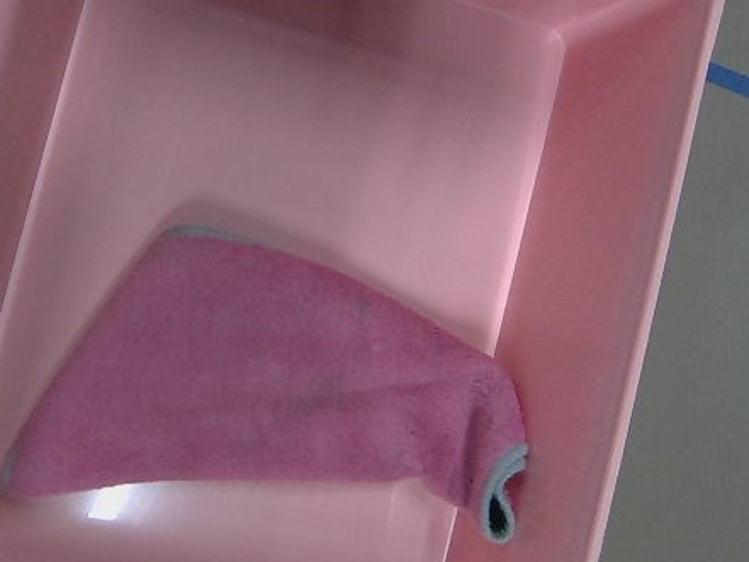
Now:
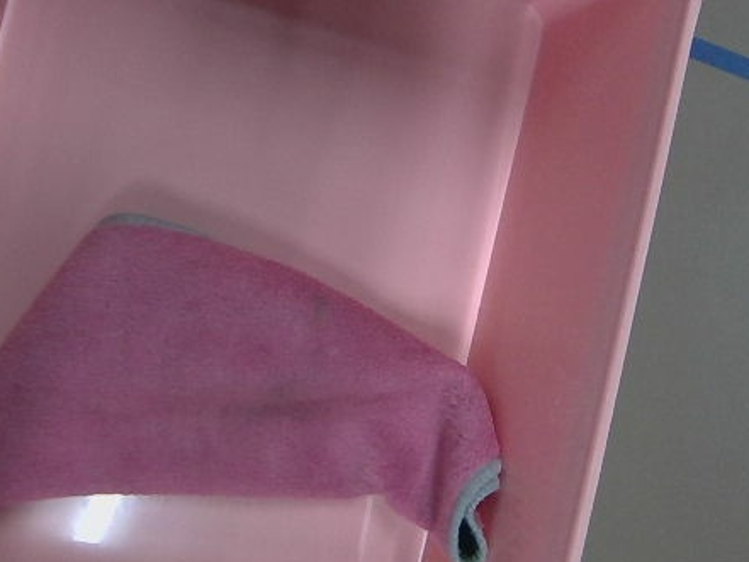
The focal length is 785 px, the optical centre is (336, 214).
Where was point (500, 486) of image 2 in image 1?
[526, 466]
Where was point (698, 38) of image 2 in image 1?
[711, 63]
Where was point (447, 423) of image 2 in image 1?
[479, 413]
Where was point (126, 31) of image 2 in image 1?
[186, 52]
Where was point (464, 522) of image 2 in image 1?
[494, 497]
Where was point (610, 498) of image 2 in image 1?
[623, 481]
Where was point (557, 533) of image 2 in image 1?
[586, 510]
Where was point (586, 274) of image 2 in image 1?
[611, 278]
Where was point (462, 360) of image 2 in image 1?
[490, 353]
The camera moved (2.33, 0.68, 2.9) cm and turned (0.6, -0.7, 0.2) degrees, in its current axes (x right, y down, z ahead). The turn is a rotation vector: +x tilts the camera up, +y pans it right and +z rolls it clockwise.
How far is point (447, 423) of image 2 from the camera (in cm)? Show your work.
In image 1: (479, 413)
Lens distortion: small
Without the rotation = (479, 413) rotated by (-0.6, 0.7, -0.2) degrees = (490, 422)
Shift in x = 490 - 447 = 43 px
Pixels from centre = 490 - 336 = 154 px
Depth = (focal length * move right - pixels from centre * move ahead) / shift = (785 * 2.33 - 154 * 2.9) / 43 = (1829.05 - 446.6) / 43 = 1382.45 / 43 = 32.1 cm
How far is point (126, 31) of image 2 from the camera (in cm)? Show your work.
In image 1: (186, 52)
Lens distortion: small
Without the rotation = (186, 52) rotated by (-0.6, 0.7, -0.2) degrees = (196, 61)
Shift in x = 196 - 126 = 70 px
Pixels from centre = 196 - 336 = -140 px
Depth = (focal length * move right - pixels from centre * move ahead) / shift = (785 * 2.33 - (-140) * 2.9) / 70 = (1829.05 - (-406)) / 70 = 2235.05 / 70 = 31.9 cm
